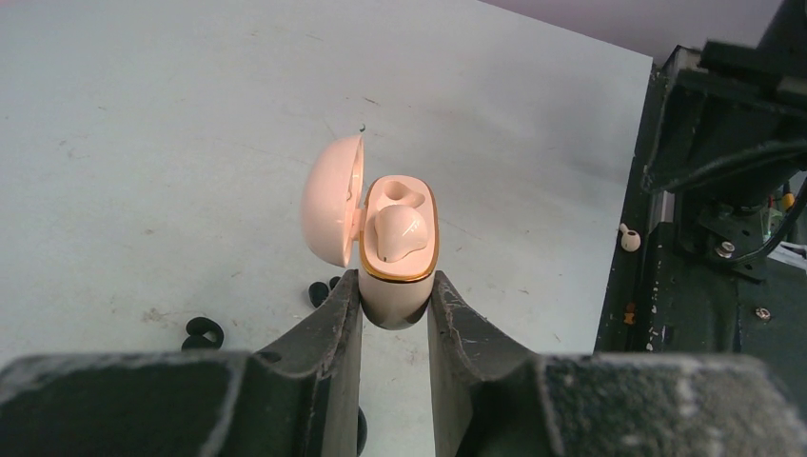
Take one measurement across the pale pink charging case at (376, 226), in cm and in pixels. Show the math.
Real span ≈ 4.8 cm
Edge pixels: (318, 158), (430, 290)
Span in the image = √((430 - 318)² + (290 - 158)²) = 173 px
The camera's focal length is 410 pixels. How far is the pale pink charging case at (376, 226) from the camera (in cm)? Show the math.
Distance = focal length · real span / span in the image = 410 · 4.8 / 173 = 11.4 cm
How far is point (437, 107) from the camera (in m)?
0.435
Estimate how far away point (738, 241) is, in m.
0.344
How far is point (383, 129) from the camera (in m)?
0.401
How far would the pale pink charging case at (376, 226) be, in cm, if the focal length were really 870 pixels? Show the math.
Distance = focal length · real span / span in the image = 870 · 4.8 / 173 = 24.1 cm
